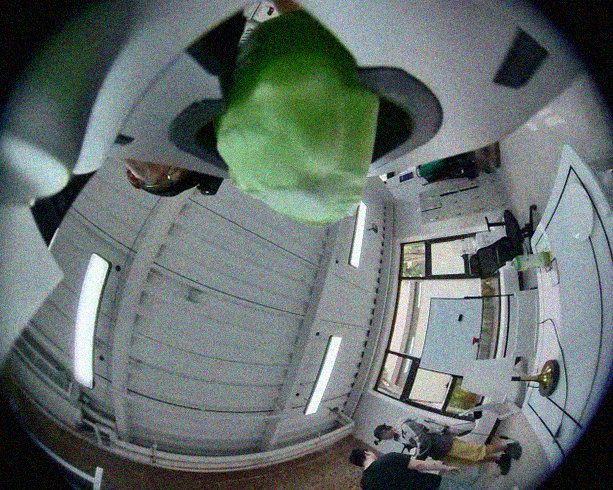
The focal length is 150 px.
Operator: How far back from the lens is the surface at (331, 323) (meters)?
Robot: 2.12 m.
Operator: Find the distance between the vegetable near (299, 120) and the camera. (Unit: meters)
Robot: 0.05 m.
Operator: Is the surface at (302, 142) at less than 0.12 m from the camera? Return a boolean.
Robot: True
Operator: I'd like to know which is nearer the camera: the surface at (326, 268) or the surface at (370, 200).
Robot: The surface at (326, 268).
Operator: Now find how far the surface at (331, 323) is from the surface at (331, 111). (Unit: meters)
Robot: 2.47 m.
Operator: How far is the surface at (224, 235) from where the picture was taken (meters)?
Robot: 1.43 m.
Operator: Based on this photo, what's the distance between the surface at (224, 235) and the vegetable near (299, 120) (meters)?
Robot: 1.62 m.
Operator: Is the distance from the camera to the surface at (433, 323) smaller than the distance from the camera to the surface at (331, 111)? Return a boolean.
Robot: False
